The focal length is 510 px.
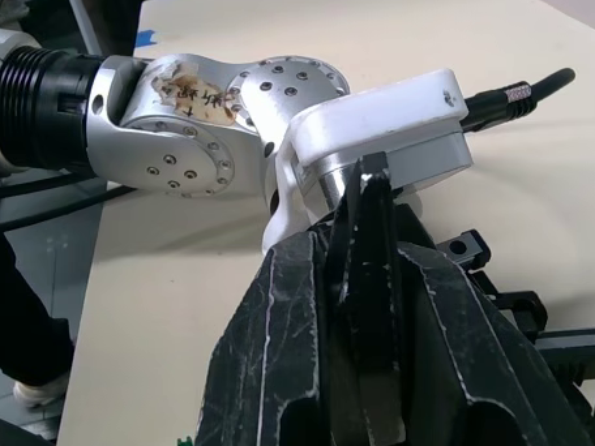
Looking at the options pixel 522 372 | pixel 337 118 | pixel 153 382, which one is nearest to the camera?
pixel 522 372

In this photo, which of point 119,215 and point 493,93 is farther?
point 119,215

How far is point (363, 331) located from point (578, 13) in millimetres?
473

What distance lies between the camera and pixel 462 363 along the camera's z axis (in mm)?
61

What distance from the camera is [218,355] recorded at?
0.216ft

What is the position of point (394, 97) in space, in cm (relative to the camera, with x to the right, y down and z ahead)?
(2.4, -3.1, 12.3)

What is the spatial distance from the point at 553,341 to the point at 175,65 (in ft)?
0.602

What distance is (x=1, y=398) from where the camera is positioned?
3.483 feet

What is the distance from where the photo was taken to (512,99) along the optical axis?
0.469ft

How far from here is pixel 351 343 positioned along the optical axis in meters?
0.076

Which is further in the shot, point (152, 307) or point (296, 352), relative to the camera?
point (152, 307)

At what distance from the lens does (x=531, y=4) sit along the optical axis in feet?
1.494

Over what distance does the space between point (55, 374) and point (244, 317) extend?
1061mm

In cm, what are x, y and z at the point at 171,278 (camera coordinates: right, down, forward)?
(-6.0, 2.7, 25.0)

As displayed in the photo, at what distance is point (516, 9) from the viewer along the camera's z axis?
0.452 m

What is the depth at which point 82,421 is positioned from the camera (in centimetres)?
19.7

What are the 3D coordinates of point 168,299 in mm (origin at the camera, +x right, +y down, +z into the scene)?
(-59, 35, 240)

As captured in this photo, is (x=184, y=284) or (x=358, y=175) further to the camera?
(x=184, y=284)

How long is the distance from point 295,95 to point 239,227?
0.086 meters

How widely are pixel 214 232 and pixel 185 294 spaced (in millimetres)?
41

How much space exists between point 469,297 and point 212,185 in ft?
0.590

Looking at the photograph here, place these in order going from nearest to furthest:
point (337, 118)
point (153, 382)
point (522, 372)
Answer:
point (522, 372)
point (337, 118)
point (153, 382)

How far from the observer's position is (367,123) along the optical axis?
0.121 metres
